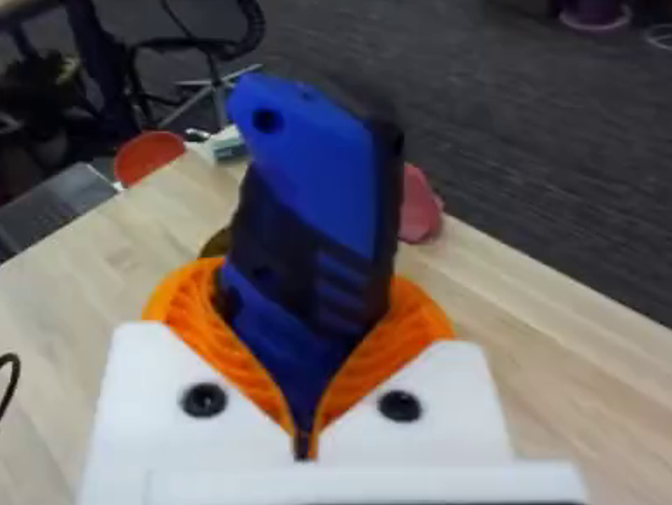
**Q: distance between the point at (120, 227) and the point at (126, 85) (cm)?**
approx 145.7 cm

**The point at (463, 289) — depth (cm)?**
The depth is 75.4 cm.

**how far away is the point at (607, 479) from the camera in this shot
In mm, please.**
About 583 mm from the camera.

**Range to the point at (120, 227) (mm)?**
Approximately 885 mm.

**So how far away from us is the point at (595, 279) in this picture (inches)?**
It's about 77.6 in away.

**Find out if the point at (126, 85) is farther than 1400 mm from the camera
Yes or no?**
yes

